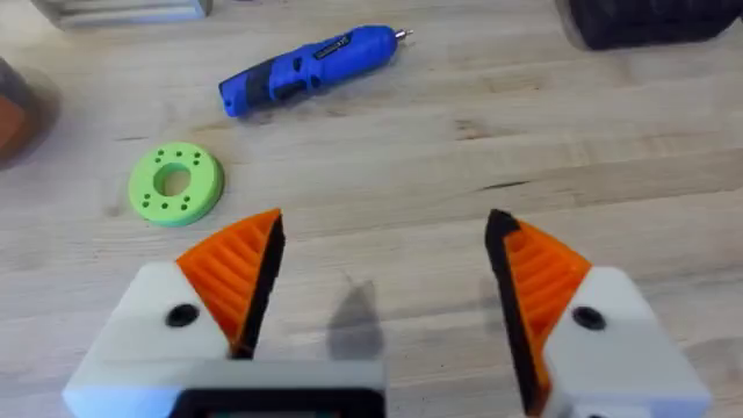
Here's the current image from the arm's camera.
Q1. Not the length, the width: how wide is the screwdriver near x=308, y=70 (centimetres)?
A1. 4.9

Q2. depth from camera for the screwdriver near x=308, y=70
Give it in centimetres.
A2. 45.3

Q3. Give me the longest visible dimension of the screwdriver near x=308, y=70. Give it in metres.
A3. 0.221

